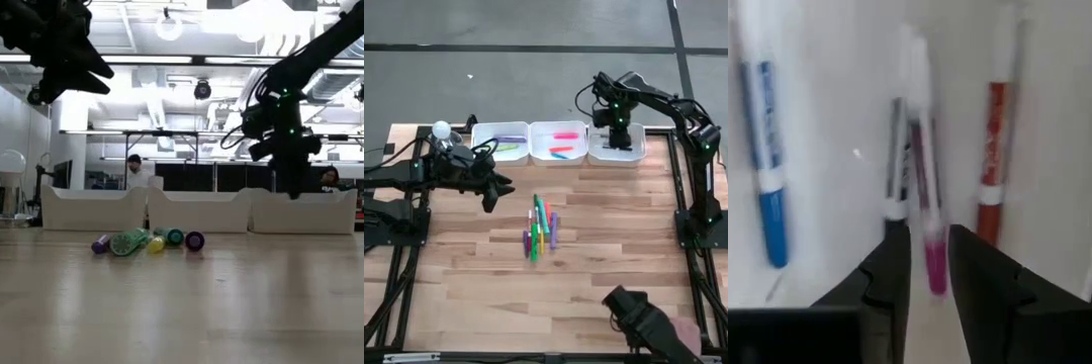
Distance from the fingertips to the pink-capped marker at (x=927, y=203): 54 millimetres.
